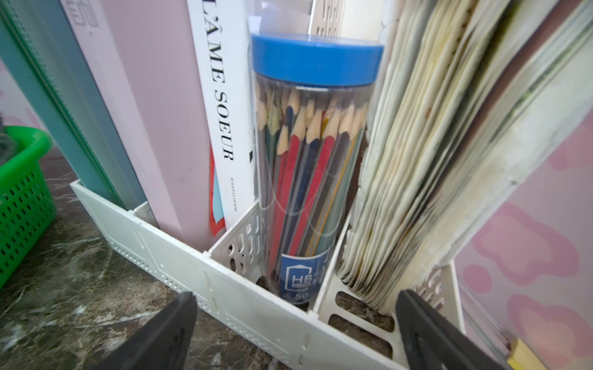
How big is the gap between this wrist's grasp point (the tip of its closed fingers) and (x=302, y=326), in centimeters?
4.0

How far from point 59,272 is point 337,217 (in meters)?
0.29

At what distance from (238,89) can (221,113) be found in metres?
0.03

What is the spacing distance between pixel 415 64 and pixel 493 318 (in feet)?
1.08

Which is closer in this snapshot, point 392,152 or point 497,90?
point 497,90

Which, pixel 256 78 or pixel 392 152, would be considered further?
pixel 392 152

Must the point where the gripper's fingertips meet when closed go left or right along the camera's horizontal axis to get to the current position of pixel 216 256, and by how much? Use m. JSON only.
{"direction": "left", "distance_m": 0.058}

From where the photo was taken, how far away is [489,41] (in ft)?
0.29

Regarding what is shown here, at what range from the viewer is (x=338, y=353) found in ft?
0.39

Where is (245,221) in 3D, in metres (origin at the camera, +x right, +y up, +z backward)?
(-0.042, -0.029, -0.178)

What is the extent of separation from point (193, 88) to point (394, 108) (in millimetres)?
134

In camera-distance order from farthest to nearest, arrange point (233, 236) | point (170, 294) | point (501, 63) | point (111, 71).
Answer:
point (170, 294) → point (233, 236) → point (111, 71) → point (501, 63)

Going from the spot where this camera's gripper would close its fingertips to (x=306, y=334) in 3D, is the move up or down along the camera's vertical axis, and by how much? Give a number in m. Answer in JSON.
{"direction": "down", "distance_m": 0.033}

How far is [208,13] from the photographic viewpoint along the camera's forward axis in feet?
0.40

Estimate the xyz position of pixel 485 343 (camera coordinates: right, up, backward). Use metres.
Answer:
(0.197, -0.151, -0.213)

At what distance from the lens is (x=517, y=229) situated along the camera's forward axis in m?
0.23

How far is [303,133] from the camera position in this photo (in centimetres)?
10.3

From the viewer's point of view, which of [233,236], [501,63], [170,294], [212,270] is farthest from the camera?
[170,294]

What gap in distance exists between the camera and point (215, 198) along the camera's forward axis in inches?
8.03

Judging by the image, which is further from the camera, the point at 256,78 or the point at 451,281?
the point at 451,281

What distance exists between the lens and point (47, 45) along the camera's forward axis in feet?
0.46

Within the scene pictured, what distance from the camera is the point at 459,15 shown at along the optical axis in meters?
0.09

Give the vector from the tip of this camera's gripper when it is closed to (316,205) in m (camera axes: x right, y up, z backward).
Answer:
(0.014, 0.039, -0.038)

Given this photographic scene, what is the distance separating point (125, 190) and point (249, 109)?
161 mm

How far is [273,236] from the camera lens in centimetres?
16.1

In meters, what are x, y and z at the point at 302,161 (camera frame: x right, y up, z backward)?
(0.005, 0.012, -0.112)

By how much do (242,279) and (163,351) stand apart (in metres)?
0.06
